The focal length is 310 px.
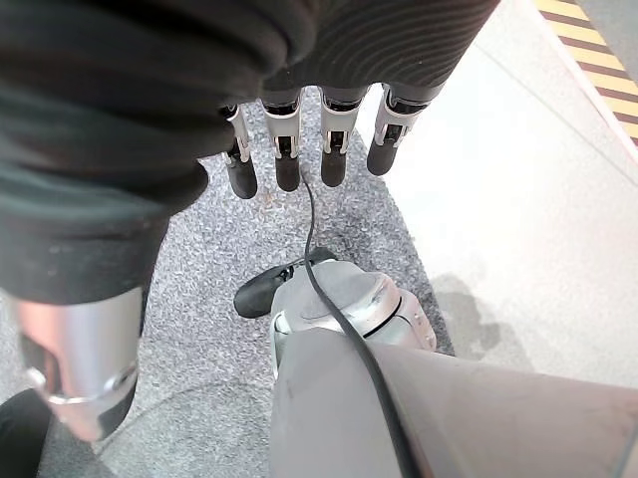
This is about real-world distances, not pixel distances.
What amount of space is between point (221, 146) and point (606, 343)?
90.5cm

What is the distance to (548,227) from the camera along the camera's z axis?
64.7 centimetres

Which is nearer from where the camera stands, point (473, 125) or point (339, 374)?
point (339, 374)

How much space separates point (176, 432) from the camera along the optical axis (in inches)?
22.47

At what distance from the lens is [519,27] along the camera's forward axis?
0.645 meters

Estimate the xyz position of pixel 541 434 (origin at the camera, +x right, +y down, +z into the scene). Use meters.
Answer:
(0.058, 0.044, 0.077)

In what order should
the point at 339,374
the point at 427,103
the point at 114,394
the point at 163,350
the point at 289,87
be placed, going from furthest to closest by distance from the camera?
the point at 163,350 > the point at 339,374 > the point at 427,103 > the point at 289,87 > the point at 114,394

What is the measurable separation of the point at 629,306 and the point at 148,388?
987mm

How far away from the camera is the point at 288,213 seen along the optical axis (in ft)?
1.977

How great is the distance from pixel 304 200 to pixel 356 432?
522 millimetres

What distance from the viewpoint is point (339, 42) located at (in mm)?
73

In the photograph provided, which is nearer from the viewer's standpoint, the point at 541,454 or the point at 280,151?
the point at 541,454

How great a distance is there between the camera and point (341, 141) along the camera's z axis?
0.546ft

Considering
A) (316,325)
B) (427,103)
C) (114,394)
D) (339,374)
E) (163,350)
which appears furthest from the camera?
(163,350)

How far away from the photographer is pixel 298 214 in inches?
23.76

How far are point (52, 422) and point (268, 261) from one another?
0.487 meters

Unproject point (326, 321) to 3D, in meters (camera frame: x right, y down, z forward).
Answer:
(0.015, 0.045, 0.215)

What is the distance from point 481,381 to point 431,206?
1.892 ft

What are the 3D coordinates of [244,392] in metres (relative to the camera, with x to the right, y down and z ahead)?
(-0.109, 0.253, 0.580)

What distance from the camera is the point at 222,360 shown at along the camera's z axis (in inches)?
22.82

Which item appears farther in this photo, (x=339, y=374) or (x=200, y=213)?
(x=200, y=213)

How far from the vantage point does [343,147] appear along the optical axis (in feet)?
0.563

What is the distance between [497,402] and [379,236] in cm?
53.7
